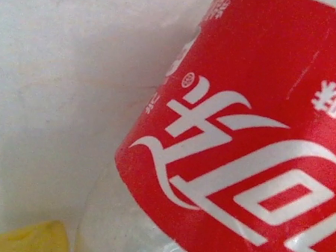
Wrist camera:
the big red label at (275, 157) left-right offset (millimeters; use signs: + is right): +13
